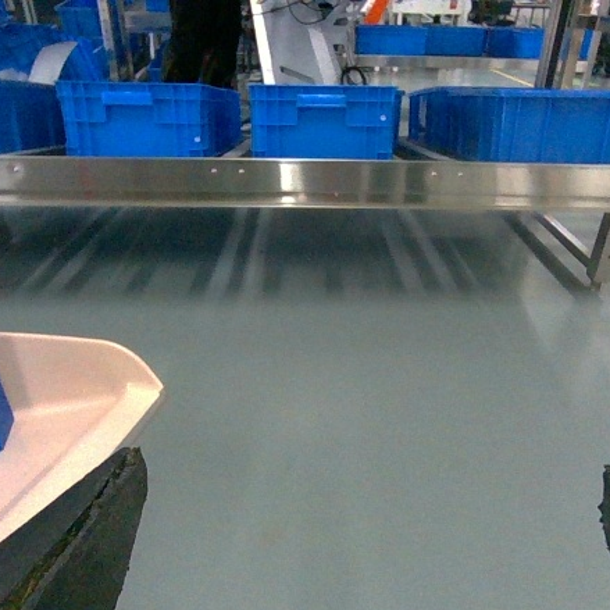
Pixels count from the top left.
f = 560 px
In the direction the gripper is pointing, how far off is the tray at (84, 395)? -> ~6.5 inches
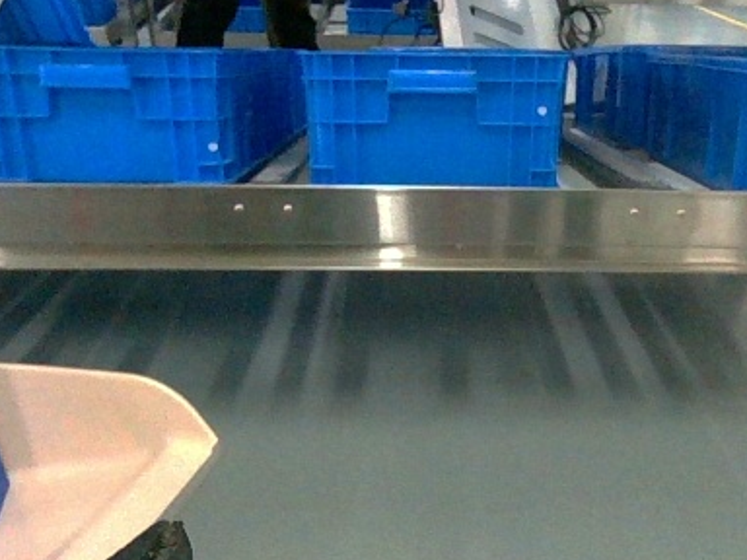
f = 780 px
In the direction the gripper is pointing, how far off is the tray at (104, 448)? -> ~6.7 inches
